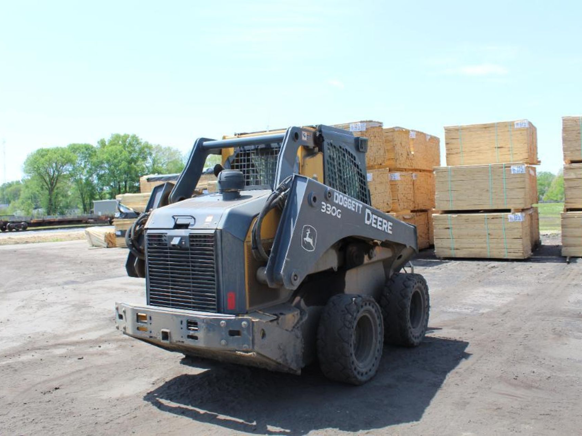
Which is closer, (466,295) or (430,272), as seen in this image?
(466,295)

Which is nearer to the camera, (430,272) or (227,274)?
(227,274)

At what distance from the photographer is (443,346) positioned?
22.1ft

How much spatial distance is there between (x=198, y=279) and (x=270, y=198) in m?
0.93

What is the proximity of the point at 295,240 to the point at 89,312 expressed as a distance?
20.6ft

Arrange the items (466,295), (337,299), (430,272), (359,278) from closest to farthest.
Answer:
(337,299)
(359,278)
(466,295)
(430,272)

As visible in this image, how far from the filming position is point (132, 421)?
4.75 meters

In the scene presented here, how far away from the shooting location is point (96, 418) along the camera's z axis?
16.0 ft

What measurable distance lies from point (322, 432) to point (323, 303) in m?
1.62

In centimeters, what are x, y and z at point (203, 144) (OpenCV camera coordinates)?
(-97, -81, 616)

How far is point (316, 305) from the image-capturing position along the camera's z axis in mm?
5534

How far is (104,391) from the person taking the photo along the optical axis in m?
5.63

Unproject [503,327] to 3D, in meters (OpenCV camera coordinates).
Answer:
(2.90, 1.49, 7.59)

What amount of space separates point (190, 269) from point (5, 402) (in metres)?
2.39

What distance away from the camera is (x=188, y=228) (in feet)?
15.9

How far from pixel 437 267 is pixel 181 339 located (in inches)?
394

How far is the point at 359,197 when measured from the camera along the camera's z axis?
6.54 m

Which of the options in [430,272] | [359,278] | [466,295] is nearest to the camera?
[359,278]

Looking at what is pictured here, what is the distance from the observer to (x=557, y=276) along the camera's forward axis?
11.5 metres

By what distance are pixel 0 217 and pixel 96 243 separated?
50.1m

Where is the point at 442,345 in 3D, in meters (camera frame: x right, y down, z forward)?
(1.86, 1.56, 6.81)

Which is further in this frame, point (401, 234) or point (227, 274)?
point (401, 234)

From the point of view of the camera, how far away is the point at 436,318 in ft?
27.5
